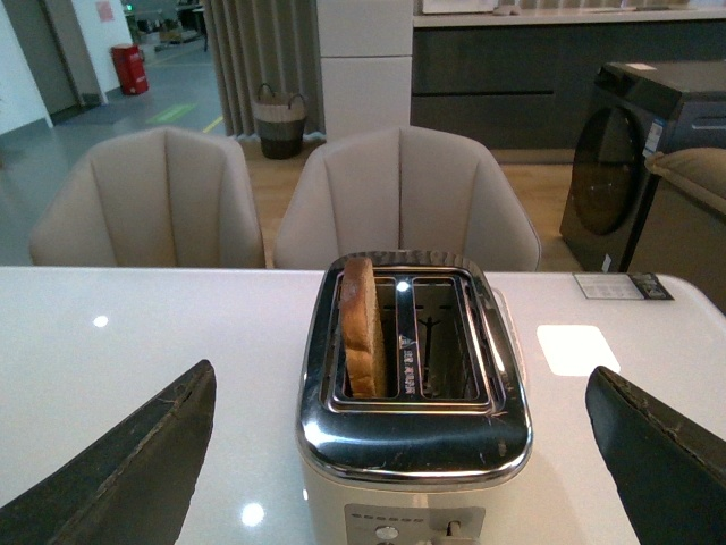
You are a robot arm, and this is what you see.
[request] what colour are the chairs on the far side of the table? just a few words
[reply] light beige
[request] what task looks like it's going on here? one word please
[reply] toasting
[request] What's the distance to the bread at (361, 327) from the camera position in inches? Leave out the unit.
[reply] 12.5
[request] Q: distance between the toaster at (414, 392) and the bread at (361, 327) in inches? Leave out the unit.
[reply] 2.2
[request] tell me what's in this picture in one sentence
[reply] a shiny two-slot toaster with a slice of bread in its left slot sits on a white table between two dark gripper fingers, with padded chairs and a dark front-loading machine behind it.
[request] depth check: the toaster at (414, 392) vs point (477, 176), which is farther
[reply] point (477, 176)
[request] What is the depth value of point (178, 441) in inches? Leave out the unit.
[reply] 3.2
